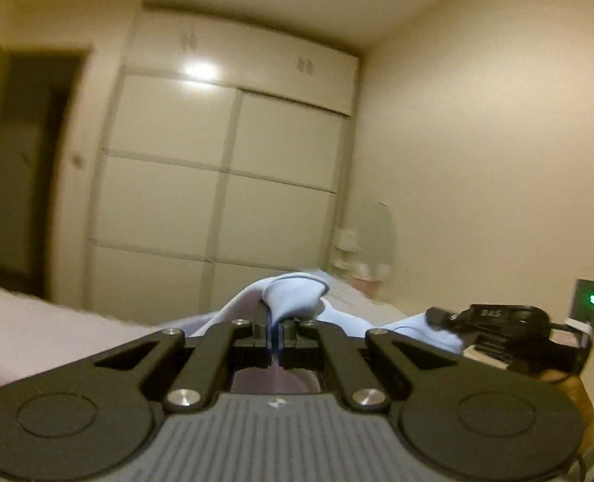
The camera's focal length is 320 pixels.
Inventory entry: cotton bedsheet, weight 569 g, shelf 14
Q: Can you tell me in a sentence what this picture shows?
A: A black gripper holds up a pale piece of fabric in a room with a tall cream wardrobe.
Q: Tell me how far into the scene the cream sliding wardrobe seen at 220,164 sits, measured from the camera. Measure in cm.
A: 204 centimetres
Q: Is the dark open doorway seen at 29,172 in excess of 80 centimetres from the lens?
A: yes
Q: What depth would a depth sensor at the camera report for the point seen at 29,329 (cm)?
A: 83 centimetres
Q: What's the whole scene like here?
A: It is an indoor room with plain pale walls, a tall cream wardrobe and a dark doorway on the left. A pale cloth-covered surface stretches behind a black gripper in the foreground, which has light fabric bunched at its jaws. At the right edge, another dark device is partly visible near the fabric.
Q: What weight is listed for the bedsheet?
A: 569 g
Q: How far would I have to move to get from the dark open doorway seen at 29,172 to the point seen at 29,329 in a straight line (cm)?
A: 150 centimetres
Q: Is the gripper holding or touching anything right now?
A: Yes, it is gripping a pale, bluish-white piece of fabric.
